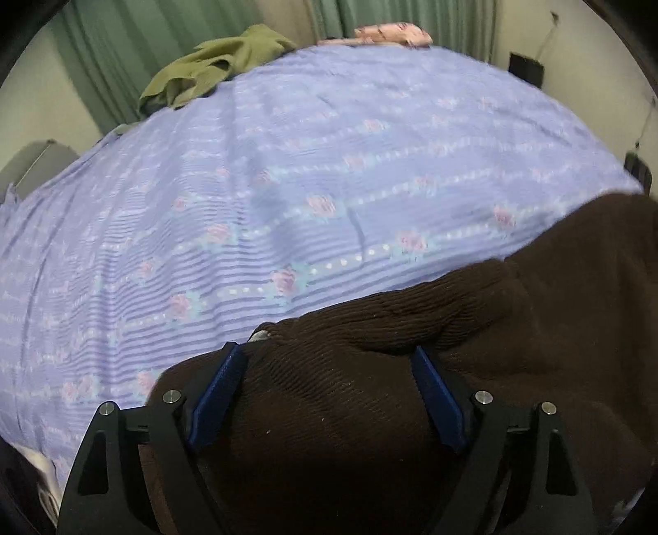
[request] Which one is farther, camera-wise: the spot at pixel (140, 141) or the lilac flowered sheet @ (246, 205)? Tell me briefly. Answer not visible if you can't see it.
[reply] That would be the spot at pixel (140, 141).
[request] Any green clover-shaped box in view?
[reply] No
